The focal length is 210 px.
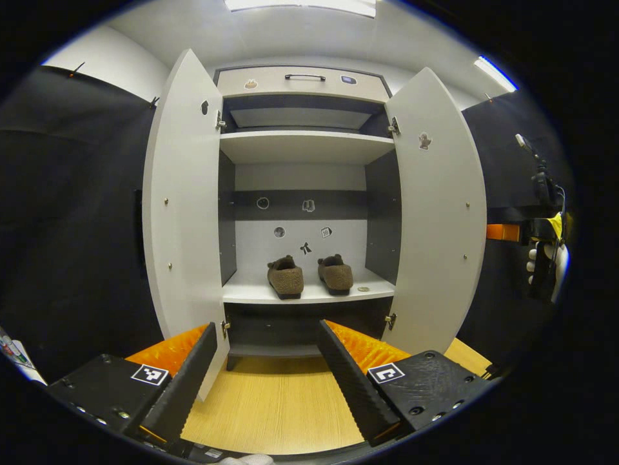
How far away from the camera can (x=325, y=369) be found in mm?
517

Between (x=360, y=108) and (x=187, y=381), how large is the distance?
0.74 meters

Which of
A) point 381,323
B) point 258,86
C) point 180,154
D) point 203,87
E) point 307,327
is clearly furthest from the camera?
point 307,327

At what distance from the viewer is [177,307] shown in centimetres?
22.7

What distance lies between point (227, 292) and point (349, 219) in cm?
50.9

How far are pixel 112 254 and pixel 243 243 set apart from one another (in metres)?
0.62

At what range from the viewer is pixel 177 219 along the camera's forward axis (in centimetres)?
24.5

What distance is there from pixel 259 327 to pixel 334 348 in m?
0.57

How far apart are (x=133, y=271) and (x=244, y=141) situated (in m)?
0.87

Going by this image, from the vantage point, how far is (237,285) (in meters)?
0.55

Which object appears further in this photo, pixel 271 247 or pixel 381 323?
pixel 271 247

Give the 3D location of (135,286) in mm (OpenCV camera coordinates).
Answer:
(-836, 307, 709)

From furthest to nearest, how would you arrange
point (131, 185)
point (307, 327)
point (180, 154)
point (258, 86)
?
point (131, 185) → point (307, 327) → point (258, 86) → point (180, 154)

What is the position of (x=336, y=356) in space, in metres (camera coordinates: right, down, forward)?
(0.021, 0.087, 0.106)

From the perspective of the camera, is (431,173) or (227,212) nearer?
(431,173)

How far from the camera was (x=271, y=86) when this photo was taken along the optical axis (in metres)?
0.43

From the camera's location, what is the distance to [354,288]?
539 millimetres

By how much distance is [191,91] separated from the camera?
23.1 centimetres

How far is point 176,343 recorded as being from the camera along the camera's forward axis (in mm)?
91

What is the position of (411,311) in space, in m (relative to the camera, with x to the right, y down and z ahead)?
(0.249, 0.205, 0.413)

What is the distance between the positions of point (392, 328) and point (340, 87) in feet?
2.52

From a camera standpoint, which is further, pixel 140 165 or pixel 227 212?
pixel 140 165

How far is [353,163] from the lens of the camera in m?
0.73
